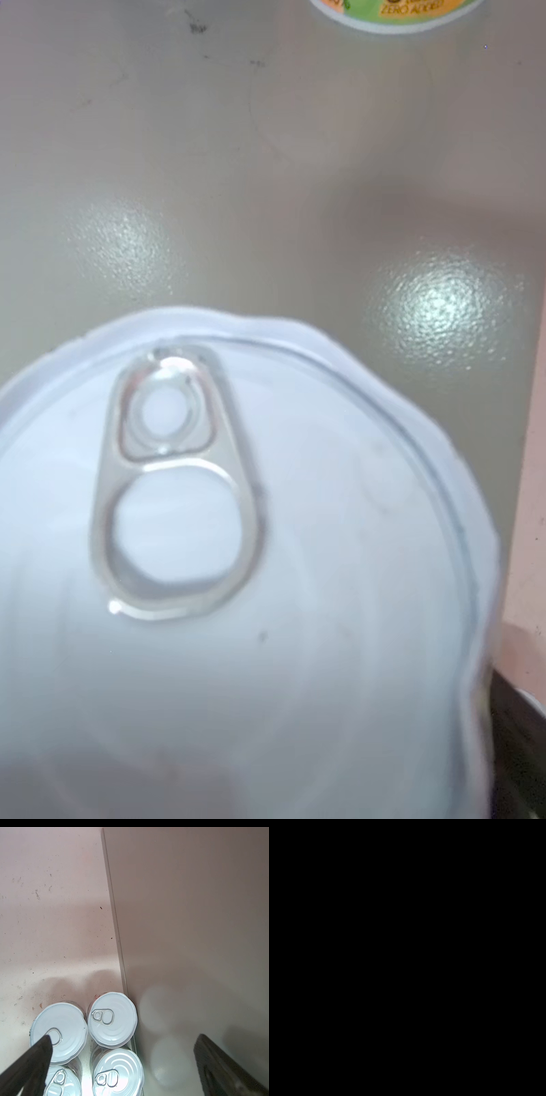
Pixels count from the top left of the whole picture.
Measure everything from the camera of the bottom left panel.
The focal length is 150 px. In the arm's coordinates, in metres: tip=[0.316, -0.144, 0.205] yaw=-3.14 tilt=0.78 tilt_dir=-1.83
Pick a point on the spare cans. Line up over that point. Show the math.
Spare cans: pixel (112, 1019)
Spot straight below the gripper: (98, 1022)
Gap right in the image ≈ 0.021 m
Gap up in the image ≈ 0.004 m
Image right, in the arm's axes = (cos(yaw), sin(yaw)) = (cos(-3.14), sin(-3.14)) = (-1.000, -0.002)
Image up, in the arm's axes = (-sin(yaw), cos(yaw)) = (0.002, -1.000)
Move = gap right × image right + gap up × image up = 0.021 × (-1.000, -0.002) + 0.004 × (0.002, -1.000) = (-0.021, -0.004) m
New position = tip + move = (0.316, -0.144) + (-0.021, -0.004) = (0.295, -0.148) m
Distance to move = √((-0.021)² + (-0.004)²) = 0.021 m
Already lined up (within 0.02 m)? 0.021 ≥ 0.02, so no
